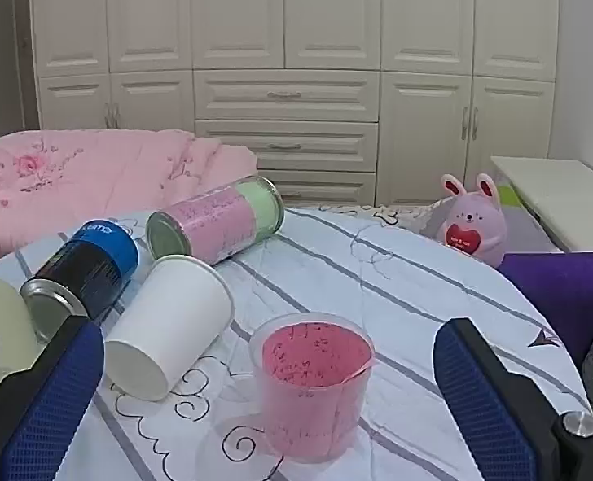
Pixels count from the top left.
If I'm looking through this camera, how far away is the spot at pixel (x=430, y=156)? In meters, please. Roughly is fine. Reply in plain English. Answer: By my estimate, the spot at pixel (x=430, y=156) is 2.1 metres from the camera.
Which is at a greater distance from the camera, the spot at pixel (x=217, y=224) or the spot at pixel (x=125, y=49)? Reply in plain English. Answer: Measured from the camera, the farther of the spot at pixel (x=217, y=224) and the spot at pixel (x=125, y=49) is the spot at pixel (x=125, y=49).
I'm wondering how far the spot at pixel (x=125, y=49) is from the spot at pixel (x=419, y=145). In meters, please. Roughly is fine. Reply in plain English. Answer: A straight line from the spot at pixel (x=419, y=145) to the spot at pixel (x=125, y=49) would be 1.3 metres long.
